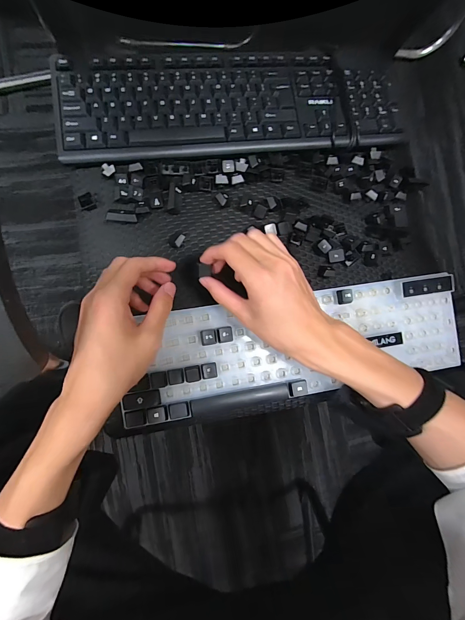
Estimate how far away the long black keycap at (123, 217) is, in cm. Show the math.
Edge pixels: (106, 215), (137, 219)
Actual size: about 3.7 cm
Size in pixels = sqrt((137 - 106)^2 + (219 - 215)^2) = 31 px
Focal length: about 290 px
Depth = focal length * actual size / size in pixels = 290 * 3.7 / 31 = 34.6 cm
